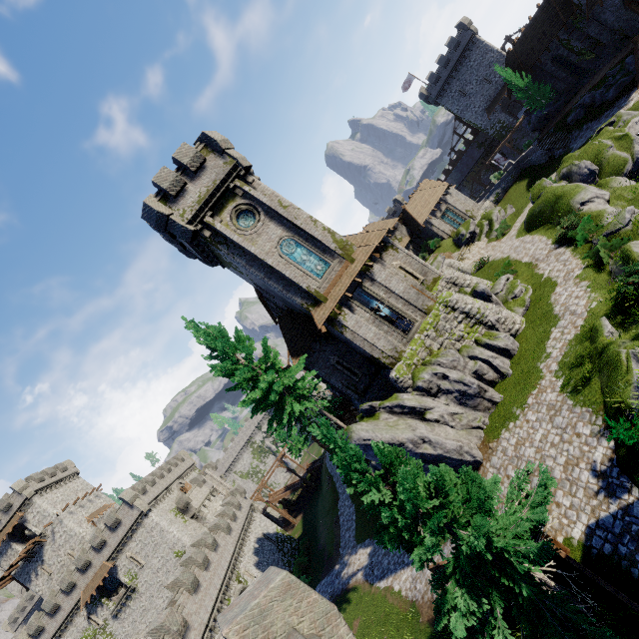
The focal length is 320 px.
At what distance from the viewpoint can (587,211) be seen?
852 inches

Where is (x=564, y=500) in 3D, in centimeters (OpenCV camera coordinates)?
(942, 696, 1227)

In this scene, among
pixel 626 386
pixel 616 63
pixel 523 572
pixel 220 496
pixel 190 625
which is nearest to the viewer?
pixel 523 572

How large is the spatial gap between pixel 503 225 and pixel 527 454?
2627 cm

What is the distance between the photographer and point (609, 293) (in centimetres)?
1496

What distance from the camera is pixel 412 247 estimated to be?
44.8 m

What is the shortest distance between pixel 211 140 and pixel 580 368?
25335 millimetres

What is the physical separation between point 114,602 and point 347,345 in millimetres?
49355

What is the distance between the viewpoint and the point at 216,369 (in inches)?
749

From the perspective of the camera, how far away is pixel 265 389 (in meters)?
18.9

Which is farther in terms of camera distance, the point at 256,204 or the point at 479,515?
the point at 256,204

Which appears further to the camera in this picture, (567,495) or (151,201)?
(151,201)

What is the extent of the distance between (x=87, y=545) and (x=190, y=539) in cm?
1751

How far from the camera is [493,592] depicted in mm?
10000

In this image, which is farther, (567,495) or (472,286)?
(472,286)

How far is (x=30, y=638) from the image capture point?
133ft

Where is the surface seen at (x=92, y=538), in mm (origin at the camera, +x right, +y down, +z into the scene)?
(-29904, 28852, 42062)

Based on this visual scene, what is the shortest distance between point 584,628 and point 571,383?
9305mm

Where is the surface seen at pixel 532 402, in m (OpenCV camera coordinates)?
(10.61, 4.15, 15.91)

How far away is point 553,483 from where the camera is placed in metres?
10.6

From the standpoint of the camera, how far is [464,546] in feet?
30.2

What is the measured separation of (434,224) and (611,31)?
78.8ft

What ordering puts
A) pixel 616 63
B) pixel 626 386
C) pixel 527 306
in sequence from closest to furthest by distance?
pixel 626 386 < pixel 527 306 < pixel 616 63
